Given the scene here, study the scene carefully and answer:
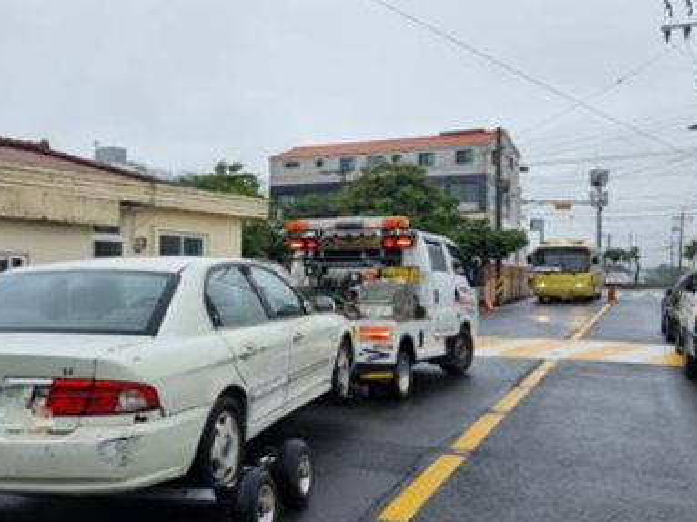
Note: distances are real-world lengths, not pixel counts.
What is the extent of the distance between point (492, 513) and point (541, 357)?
9.54 metres

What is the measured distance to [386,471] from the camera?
20.2 feet

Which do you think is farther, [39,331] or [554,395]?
[554,395]

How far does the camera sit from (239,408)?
16.3ft

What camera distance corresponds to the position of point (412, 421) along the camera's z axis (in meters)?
8.21

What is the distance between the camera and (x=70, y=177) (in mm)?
16114

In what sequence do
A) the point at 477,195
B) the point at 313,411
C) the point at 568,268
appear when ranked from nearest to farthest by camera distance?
the point at 313,411 < the point at 568,268 < the point at 477,195

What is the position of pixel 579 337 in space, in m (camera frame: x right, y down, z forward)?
(4.97, 1.67, 18.93)

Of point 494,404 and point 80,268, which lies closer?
point 80,268

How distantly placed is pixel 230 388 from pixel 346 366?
10.2 ft

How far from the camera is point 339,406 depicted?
8860 mm

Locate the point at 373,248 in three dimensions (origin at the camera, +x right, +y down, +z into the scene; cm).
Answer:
(29, -14, 997)

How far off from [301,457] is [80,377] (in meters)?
1.68

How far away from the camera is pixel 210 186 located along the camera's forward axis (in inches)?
1590

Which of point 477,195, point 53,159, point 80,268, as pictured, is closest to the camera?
point 80,268

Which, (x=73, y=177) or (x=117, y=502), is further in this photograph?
(x=73, y=177)

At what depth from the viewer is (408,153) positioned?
80906 mm

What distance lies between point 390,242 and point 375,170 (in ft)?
111

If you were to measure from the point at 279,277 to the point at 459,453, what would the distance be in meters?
2.01

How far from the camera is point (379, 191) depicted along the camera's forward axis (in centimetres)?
4163

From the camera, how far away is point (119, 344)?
13.6 ft

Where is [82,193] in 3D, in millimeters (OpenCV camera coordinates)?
(-5302, -1350, 16539)

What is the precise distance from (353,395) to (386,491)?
3873 millimetres
